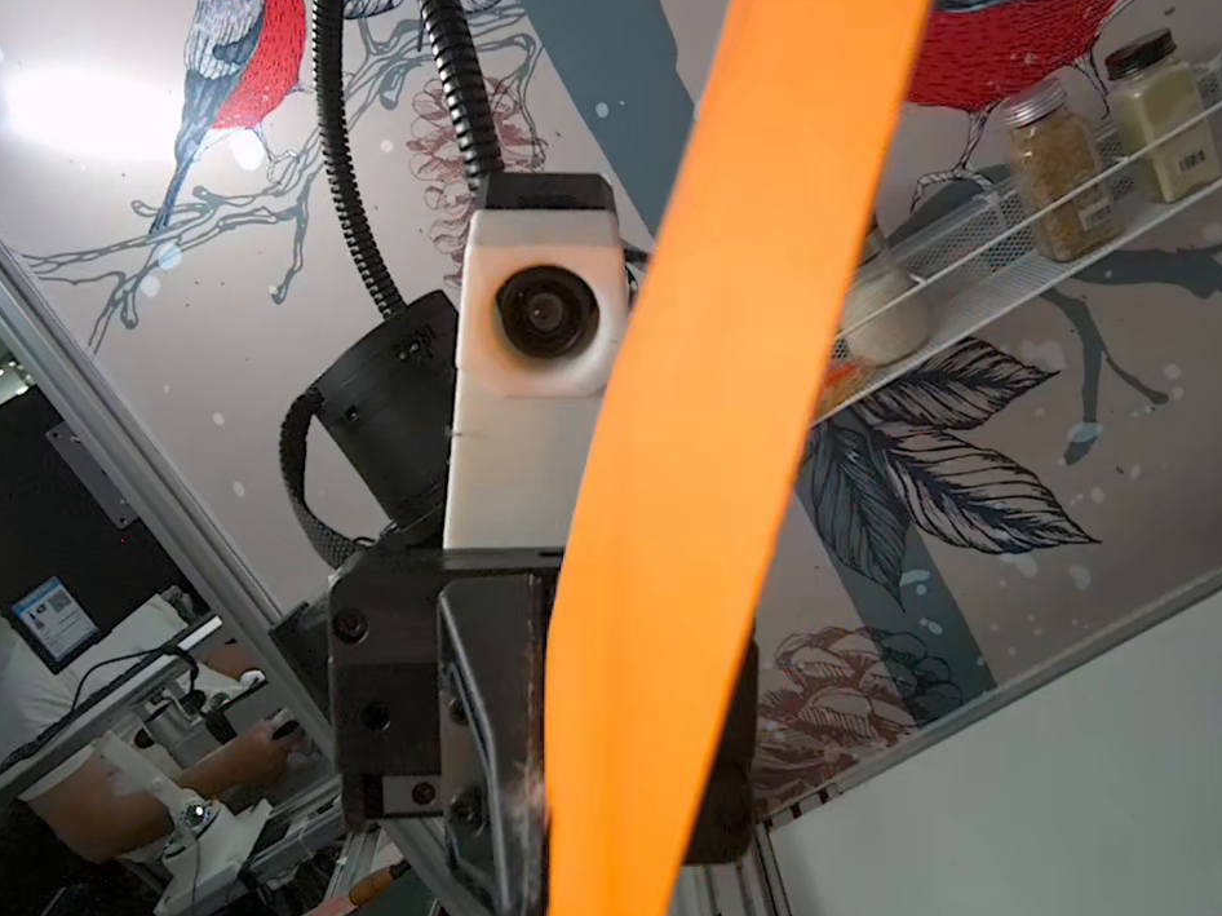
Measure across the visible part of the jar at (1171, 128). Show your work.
True size: about 10.8 cm
Edge pixels: (1129, 44), (1201, 188)
Size in pixels = sqrt((1201 - 1129)^2 + (188 - 44)^2) = 161 px
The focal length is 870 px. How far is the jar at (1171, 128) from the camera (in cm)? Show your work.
Distance = focal length * true size / size in pixels = 870 * 10.8 / 161 = 58.4 cm
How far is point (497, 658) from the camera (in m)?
0.170
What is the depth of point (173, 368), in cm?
75.2
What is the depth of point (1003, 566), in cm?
83.2
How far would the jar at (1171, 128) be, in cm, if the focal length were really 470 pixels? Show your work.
Distance = focal length * true size / size in pixels = 470 * 10.8 / 161 = 31.5 cm
